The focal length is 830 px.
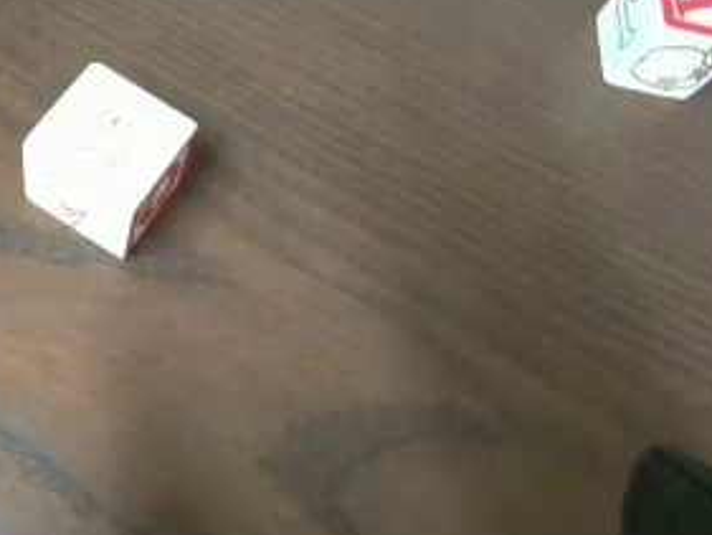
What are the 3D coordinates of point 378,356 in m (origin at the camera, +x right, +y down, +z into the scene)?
(0.005, 0.022, 0.215)

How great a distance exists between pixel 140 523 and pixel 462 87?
157 millimetres

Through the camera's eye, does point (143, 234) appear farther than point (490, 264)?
No

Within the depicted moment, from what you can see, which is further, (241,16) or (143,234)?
(241,16)

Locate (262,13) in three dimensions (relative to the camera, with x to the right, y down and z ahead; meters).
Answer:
(-0.029, -0.077, 0.244)

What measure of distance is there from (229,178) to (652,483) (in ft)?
0.49

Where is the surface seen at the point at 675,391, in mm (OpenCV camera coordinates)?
(83, 33, 240)

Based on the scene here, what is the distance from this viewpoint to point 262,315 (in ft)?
0.68

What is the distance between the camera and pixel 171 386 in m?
0.19

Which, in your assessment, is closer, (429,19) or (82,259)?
(82,259)

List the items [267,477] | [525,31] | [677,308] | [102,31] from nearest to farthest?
1. [267,477]
2. [102,31]
3. [677,308]
4. [525,31]

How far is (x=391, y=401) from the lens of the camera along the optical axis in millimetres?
211

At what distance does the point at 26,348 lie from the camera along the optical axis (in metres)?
0.18

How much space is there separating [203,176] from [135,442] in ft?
0.24

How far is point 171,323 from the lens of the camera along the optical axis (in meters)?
0.20

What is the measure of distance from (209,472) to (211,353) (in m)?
0.03

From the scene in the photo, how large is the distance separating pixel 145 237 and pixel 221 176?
2.8 cm

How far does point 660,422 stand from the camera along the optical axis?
0.770 feet

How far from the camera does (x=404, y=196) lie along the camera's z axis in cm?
23.6

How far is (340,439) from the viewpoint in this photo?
0.667 feet

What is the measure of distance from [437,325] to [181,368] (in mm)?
69

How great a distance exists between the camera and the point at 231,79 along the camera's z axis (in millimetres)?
232

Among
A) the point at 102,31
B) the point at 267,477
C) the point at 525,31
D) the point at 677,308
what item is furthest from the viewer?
the point at 525,31
